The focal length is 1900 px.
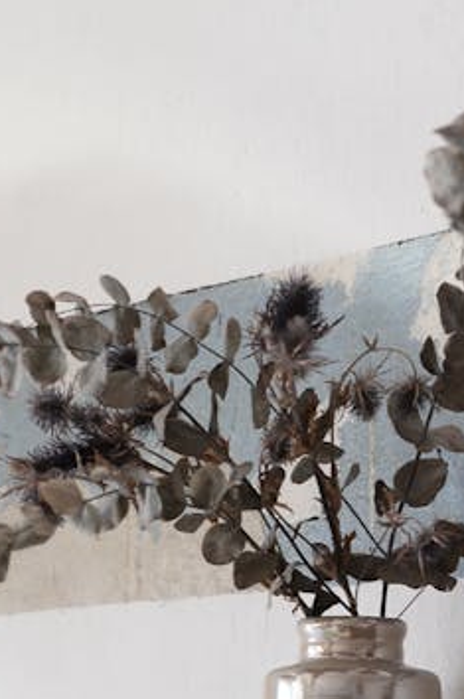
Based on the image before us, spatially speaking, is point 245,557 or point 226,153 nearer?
point 245,557

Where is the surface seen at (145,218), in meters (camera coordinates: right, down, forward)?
(-0.08, -0.12, 1.71)

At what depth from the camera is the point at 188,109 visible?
1.69 metres

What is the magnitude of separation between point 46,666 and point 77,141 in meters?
0.49

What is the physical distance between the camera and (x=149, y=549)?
1637 millimetres

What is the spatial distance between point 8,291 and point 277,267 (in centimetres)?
36

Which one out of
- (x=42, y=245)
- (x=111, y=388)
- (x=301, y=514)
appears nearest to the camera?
(x=111, y=388)

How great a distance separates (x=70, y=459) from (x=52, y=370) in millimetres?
128

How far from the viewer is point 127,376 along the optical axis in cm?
127

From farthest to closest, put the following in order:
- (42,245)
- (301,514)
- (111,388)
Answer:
(42,245), (301,514), (111,388)

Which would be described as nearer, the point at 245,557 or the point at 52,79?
the point at 245,557

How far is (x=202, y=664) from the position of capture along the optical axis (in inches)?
62.1

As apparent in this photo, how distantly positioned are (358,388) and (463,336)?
107 mm

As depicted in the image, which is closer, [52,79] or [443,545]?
[443,545]

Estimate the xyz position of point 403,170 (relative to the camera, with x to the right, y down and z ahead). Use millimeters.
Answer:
(136, -141, 1499)

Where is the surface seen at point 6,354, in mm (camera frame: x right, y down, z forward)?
(-149, 3, 1253)

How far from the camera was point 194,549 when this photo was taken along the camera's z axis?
1.60 meters

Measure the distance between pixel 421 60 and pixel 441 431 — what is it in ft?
1.21

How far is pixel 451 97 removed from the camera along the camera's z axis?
4.84 ft

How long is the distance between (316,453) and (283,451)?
37 millimetres

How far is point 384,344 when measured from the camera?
4.82 ft

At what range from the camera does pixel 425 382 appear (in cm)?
132

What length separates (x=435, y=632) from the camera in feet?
4.64
